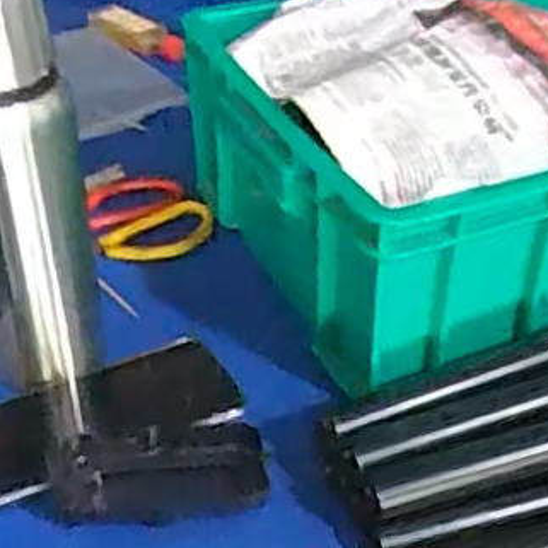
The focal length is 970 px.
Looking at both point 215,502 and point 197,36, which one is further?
point 197,36

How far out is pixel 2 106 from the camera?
49.2 centimetres

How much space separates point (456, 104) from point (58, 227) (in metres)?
0.249

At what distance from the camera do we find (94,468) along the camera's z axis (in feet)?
1.763

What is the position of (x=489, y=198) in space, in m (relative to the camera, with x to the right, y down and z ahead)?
(0.116, -0.041, 0.517)

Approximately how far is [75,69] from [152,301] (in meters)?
0.349

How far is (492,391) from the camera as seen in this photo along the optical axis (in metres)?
0.530

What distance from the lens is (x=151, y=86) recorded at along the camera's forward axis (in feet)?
3.021

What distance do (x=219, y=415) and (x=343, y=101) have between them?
0.200m

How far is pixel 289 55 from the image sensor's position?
68.9cm

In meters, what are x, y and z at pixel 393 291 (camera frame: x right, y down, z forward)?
(0.066, 0.009, 0.527)

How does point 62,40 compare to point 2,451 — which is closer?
point 2,451

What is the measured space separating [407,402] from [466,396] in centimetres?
3.3

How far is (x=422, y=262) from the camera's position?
20.48 inches

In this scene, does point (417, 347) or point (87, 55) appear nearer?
point (417, 347)

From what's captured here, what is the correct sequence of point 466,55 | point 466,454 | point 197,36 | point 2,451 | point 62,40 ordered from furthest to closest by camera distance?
point 62,40
point 197,36
point 466,55
point 2,451
point 466,454

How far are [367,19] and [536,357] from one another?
29.2 cm

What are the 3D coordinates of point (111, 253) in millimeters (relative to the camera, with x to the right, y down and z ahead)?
(-115, -14, 702)

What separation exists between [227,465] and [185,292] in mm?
185

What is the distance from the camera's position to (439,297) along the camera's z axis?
1.800 feet

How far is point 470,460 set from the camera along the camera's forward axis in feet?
1.624

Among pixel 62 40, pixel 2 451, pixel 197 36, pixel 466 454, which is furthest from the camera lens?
pixel 62 40

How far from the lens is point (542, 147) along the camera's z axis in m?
0.583
